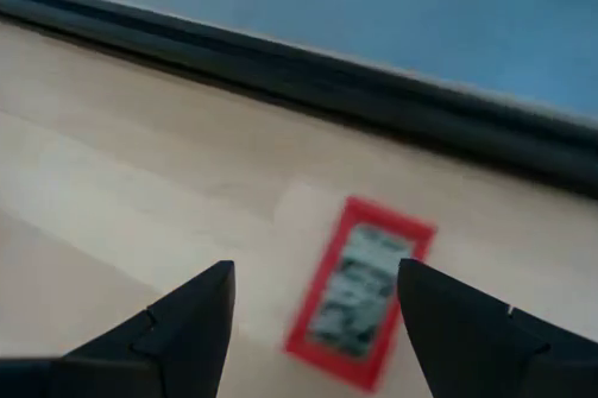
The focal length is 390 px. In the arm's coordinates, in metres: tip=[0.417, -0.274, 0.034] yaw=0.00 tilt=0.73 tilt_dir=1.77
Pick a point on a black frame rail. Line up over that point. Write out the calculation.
Black frame rail: pixel (405, 101)
Where the gripper would land: (331, 297)
Gap right in the image ≈ 0.035 m
Gap up in the image ≈ 0.079 m
Image right, in the arm's axes = (cos(yaw), sin(yaw)) = (cos(0.00), sin(0.00)) = (1.000, 0.000)
Image up, in the arm's axes = (-sin(yaw), cos(yaw)) = (0.000, 1.000)
Move = gap right * image right + gap up * image up = 0.035 * (1.000, 0.000) + 0.079 * (0.000, 1.000) = (0.035, 0.079) m
Goal = tip + move = (0.417, -0.274) + (0.035, 0.079) = (0.452, -0.195) m
Length of the move = sqrt(0.035^2 + 0.079^2) = 0.086 m
Lined up before moving (within 0.02 m)? 0.086 >= 0.02, so no
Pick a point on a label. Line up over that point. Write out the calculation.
Label: pixel (358, 291)
Where the gripper would land: (331, 297)
Gap right in the image ≈ 0.010 m
Gap up in the image ≈ 0.002 m
Image right, in the arm's axes = (cos(yaw), sin(yaw)) = (cos(0.00), sin(0.00)) = (1.000, 0.000)
Image up, in the arm's axes = (-sin(yaw), cos(yaw)) = (0.000, 1.000)
Move = gap right * image right + gap up * image up = 0.010 * (1.000, 0.000) + 0.002 * (0.000, 1.000) = (0.010, 0.002) m
Goal = tip + move = (0.417, -0.274) + (0.010, 0.002) = (0.427, -0.272) m
Length of the move = sqrt(0.010^2 + 0.002^2) = 0.010 m
Lined up before moving (within 0.02 m)? 0.010 < 0.02, so yes
